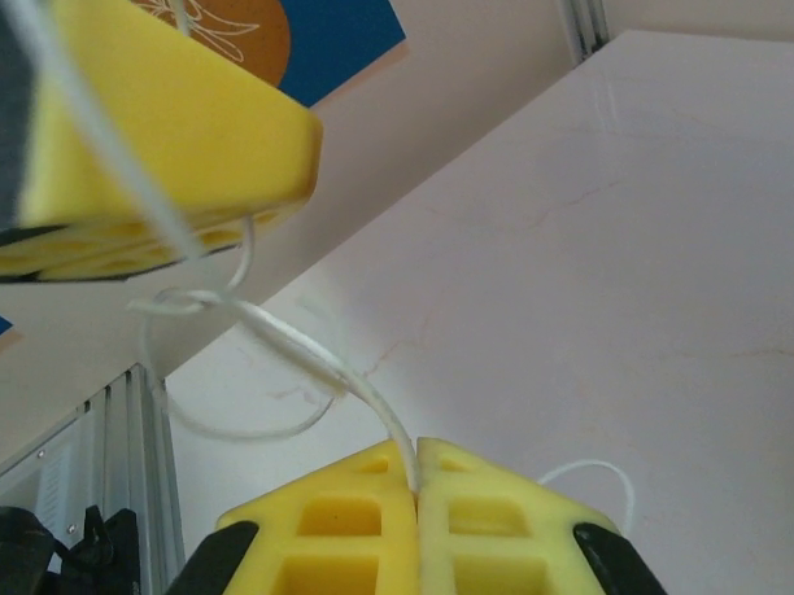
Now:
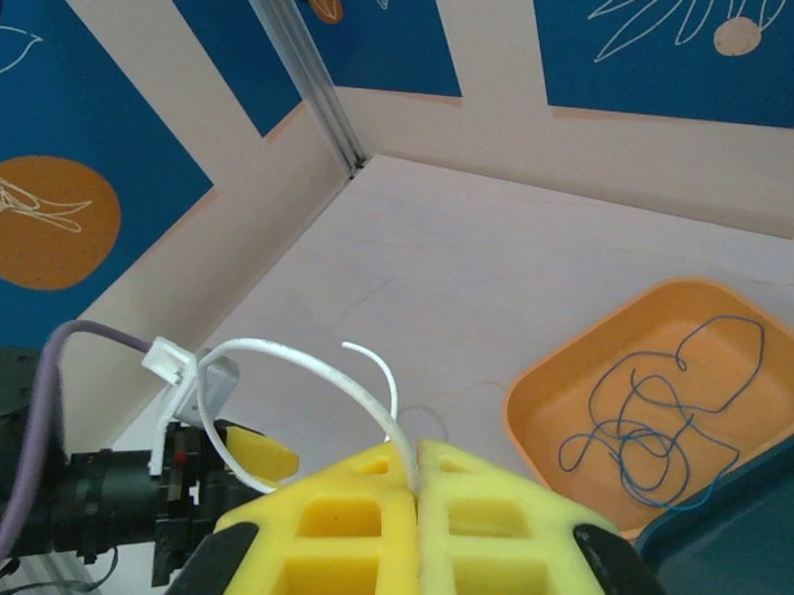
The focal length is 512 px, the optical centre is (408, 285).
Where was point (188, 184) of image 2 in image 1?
[375, 29]
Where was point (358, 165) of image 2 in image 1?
[597, 46]
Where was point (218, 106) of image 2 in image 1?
out of view
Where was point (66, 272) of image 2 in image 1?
hidden
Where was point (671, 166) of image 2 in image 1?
out of view
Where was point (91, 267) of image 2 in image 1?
hidden
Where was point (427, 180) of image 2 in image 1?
[705, 56]
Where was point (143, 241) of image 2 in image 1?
[311, 92]
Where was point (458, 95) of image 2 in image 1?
out of view
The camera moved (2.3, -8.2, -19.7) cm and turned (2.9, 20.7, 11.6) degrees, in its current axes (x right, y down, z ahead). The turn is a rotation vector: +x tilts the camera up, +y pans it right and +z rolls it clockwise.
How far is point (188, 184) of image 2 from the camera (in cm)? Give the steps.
Same point in image 1: (375, 29)
Lens distortion: small
With the camera's turn undone = (375, 29) rotated by (-2.9, -20.7, -11.6) degrees = (125, 66)
Shift in y = 66 − 184 = -118 px
Pixels from centre = 66 − 285 = -219 px
Depth = (focal length × move down − pixels from centre × move ahead) ÷ shift = (512 × (-8.2) − (-219) × (-19.7)) ÷ (-118) = (-4198.4 − 4314.3) ÷ (-118) = -8512.7 ÷ (-118) = 72.1 cm
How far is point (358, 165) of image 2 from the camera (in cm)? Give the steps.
Same point in image 1: (597, 46)
Lens distortion: small
With the camera's turn undone = (597, 46) rotated by (-2.9, -20.7, -11.6) degrees = (358, 74)
Shift in y = 74 − 165 = -91 px
Pixels from centre = 74 − 285 = -211 px
Depth = (focal length × move down − pixels from centre × move ahead) ÷ shift = (512 × (-8.2) − (-211) × (-19.7)) ÷ (-91) = (-4198.4 − 4156.7) ÷ (-91) = -8355.1 ÷ (-91) = 91.8 cm
